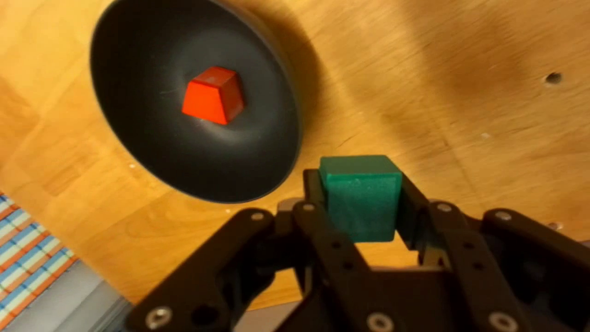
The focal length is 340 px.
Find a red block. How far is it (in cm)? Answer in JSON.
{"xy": [210, 97], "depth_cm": 25.5}
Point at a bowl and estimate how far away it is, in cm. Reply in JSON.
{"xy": [138, 59], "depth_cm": 27.7}
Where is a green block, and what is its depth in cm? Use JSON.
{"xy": [362, 208], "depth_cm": 14.6}
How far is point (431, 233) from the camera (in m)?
0.12
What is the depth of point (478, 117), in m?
0.26
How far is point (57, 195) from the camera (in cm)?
48.6
